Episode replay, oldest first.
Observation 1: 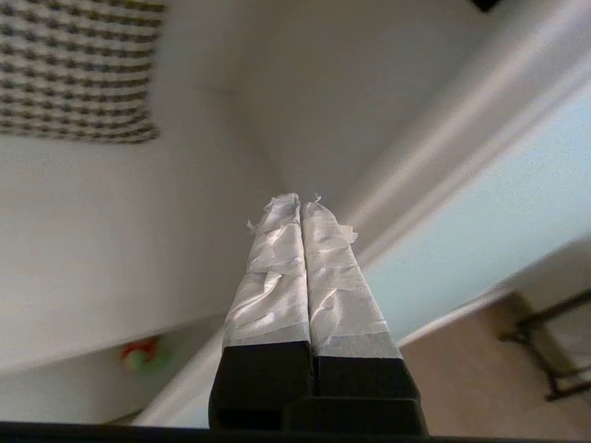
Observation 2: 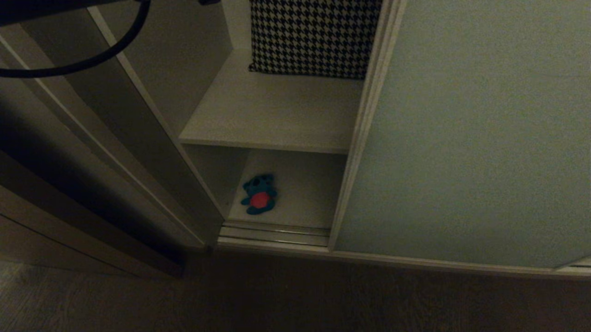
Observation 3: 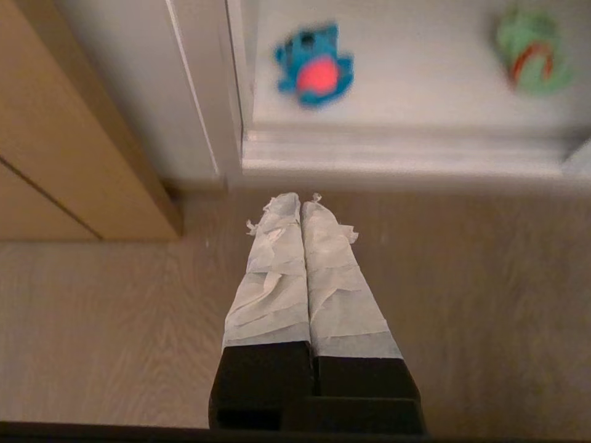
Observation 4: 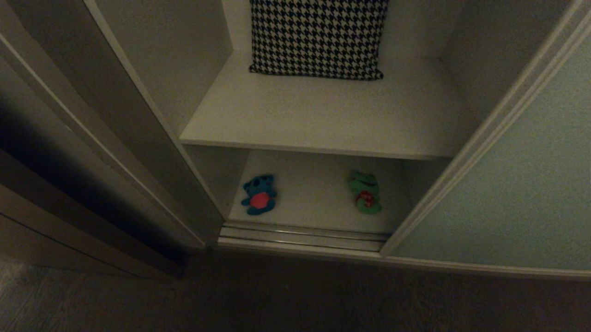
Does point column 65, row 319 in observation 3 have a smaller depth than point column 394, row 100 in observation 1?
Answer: no
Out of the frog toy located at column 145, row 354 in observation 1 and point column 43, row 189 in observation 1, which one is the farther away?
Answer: the frog toy located at column 145, row 354 in observation 1
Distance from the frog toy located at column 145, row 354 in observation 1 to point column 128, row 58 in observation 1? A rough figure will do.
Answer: around 60cm
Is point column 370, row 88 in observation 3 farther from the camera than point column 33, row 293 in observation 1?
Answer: yes
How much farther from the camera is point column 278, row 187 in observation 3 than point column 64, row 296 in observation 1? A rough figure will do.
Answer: 37cm
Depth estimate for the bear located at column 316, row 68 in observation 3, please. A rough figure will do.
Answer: around 77cm
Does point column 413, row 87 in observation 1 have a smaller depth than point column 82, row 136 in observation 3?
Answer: no
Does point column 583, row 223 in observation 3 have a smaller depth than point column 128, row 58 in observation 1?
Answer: no
